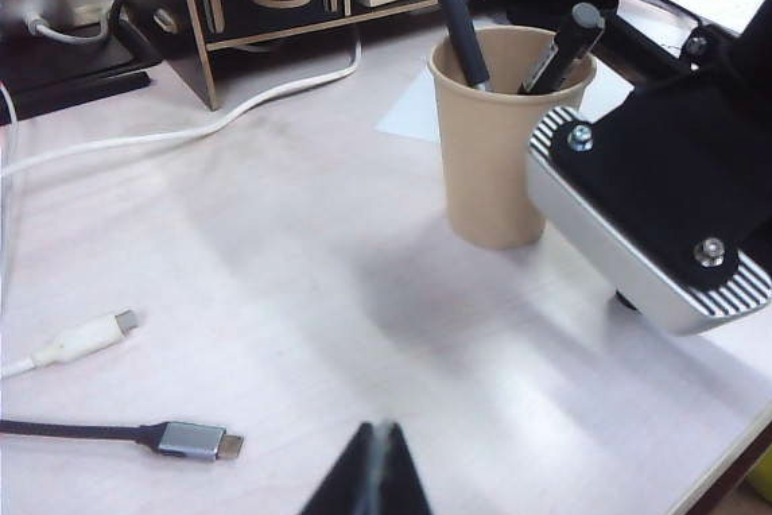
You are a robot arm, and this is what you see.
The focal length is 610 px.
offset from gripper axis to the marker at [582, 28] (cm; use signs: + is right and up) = [+6.0, +2.4]
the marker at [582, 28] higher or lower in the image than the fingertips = higher
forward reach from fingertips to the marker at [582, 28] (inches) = 6.6
